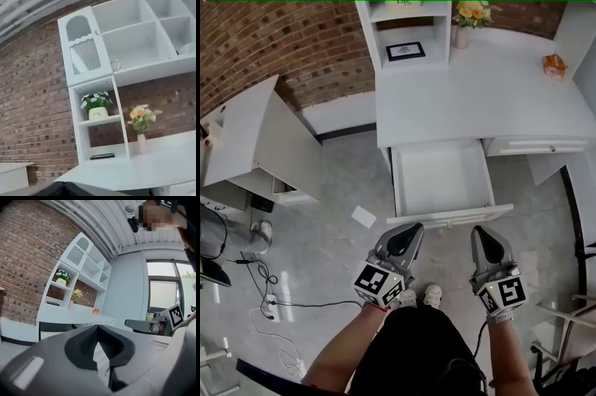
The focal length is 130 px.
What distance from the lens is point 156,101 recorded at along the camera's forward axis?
3.395ft

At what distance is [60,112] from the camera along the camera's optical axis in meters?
1.148

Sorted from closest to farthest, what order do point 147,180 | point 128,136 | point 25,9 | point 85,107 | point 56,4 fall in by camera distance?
point 147,180
point 85,107
point 128,136
point 25,9
point 56,4

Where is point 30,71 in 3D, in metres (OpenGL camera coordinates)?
(-0.761, 0.322, -1.341)

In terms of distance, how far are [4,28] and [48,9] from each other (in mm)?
701

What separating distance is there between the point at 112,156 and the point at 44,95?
0.875 meters

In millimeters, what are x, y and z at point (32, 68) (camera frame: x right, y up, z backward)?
(-729, 360, -1346)

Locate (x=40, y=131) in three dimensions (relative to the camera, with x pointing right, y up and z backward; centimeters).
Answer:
(-55.2, -32.4, -112.8)

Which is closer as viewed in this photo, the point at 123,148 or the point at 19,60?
the point at 123,148

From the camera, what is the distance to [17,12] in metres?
1.308

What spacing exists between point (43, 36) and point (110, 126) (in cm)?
133.7

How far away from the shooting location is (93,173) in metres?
0.501

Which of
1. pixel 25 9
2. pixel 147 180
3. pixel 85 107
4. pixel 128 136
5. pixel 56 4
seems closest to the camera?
pixel 147 180

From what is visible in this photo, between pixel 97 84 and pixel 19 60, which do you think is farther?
pixel 19 60

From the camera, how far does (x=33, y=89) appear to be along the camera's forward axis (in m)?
1.267

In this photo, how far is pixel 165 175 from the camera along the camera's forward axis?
38.1cm

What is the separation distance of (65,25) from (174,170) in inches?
45.53

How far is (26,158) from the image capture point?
1.073m

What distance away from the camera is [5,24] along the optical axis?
1.381 m

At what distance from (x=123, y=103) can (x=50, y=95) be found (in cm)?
68.4

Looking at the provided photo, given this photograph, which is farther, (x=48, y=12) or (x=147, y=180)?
(x=48, y=12)

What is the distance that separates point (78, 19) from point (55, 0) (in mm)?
766

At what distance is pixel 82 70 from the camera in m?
0.851
